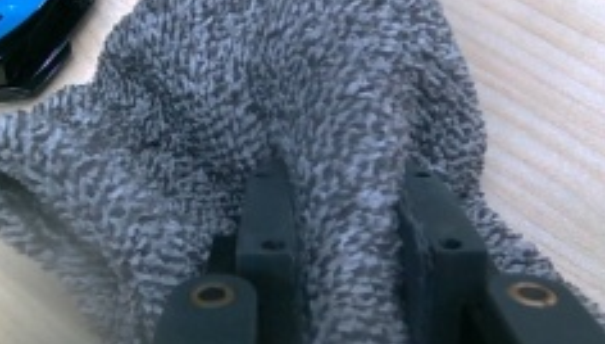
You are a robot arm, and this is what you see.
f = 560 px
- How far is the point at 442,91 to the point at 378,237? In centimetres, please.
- 3.0 cm
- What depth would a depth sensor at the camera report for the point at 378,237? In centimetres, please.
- 7.5 cm
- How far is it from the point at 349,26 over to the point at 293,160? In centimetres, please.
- 2.3 cm
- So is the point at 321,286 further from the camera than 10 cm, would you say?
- No
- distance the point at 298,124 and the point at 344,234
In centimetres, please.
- 2.1 cm
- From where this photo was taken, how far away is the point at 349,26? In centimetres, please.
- 8.7 cm
